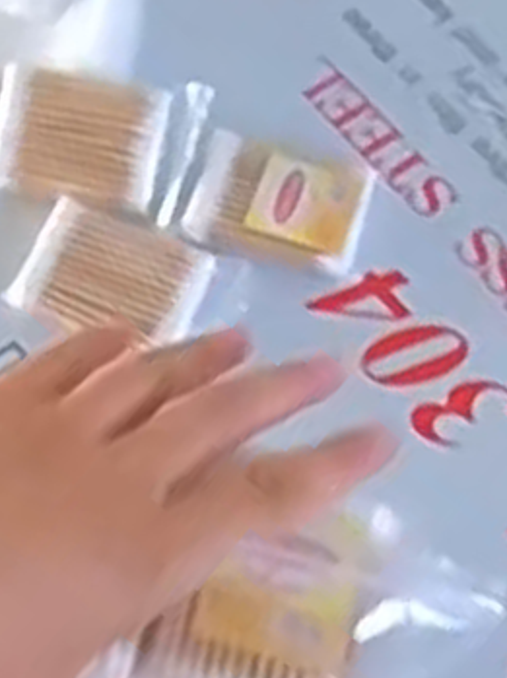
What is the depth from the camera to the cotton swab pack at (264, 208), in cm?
68.2
